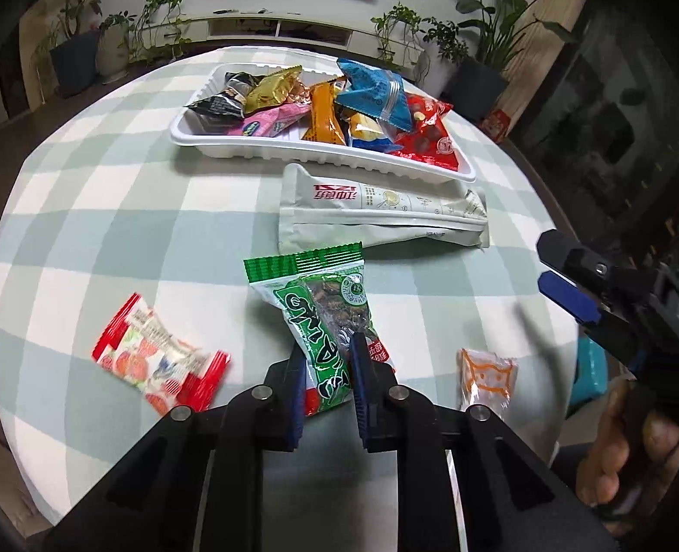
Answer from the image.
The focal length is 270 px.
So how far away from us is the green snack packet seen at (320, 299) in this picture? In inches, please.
4.4 inches
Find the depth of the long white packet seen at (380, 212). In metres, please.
0.151 metres
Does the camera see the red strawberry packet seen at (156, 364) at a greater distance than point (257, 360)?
nope
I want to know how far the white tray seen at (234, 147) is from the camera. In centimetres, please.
16.9 centimetres
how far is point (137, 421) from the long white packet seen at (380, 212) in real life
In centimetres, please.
17.6 centimetres
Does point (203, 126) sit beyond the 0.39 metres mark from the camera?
nope
